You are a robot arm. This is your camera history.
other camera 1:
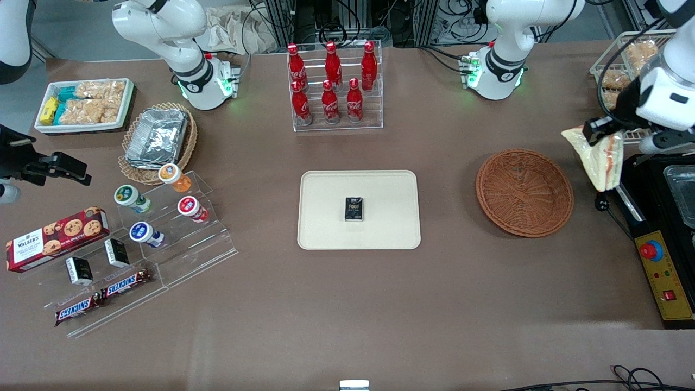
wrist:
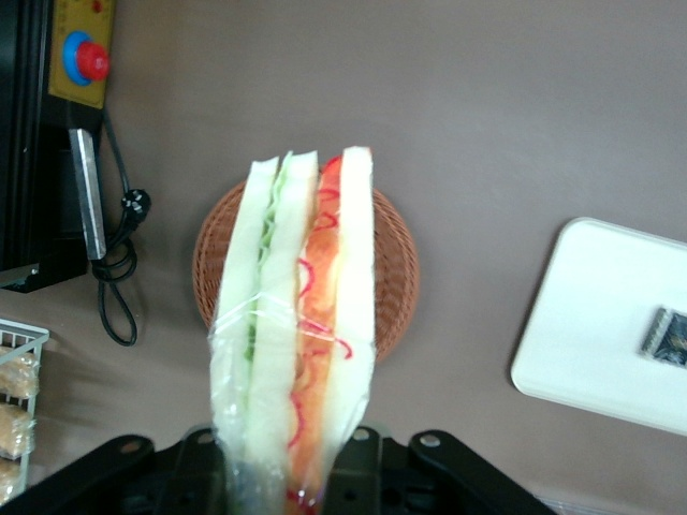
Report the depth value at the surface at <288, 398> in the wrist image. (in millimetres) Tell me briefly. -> Somewhere near 122 mm.
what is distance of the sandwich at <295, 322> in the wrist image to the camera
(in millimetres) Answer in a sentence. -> It's about 135 mm away.
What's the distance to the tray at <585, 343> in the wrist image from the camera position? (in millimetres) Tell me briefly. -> Roughly 602 mm from the viewpoint.
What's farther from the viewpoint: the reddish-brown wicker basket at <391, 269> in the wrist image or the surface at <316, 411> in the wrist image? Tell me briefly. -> the reddish-brown wicker basket at <391, 269> in the wrist image
